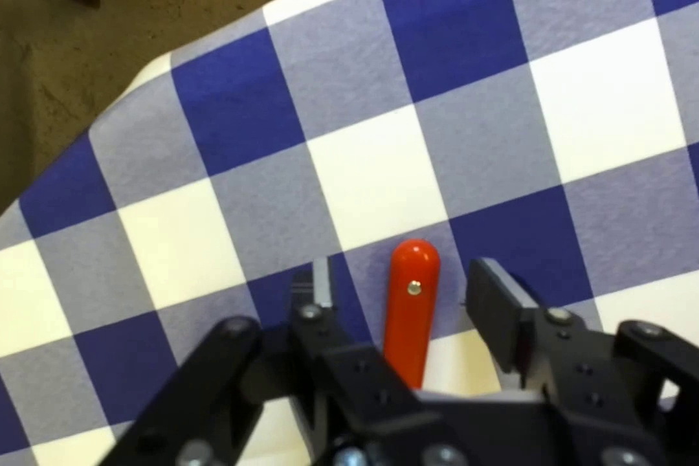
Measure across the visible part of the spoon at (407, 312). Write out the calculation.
Real size ≈ 1.7 cm
Opposite edges: (386, 311), (433, 315)
Size in the image = √((433 − 386)² + (315 − 311)²) = 47 px
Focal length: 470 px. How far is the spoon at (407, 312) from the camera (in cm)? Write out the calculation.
Distance = focal length × real size / size in the image = 470 × 1.7 / 47 = 17.0 cm
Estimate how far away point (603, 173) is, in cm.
16.4
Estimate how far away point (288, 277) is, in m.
0.185
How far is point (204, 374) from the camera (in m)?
0.101
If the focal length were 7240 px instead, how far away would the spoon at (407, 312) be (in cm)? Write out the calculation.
Distance = focal length × real size / size in the image = 7240 × 1.7 / 47 = 261.9 cm
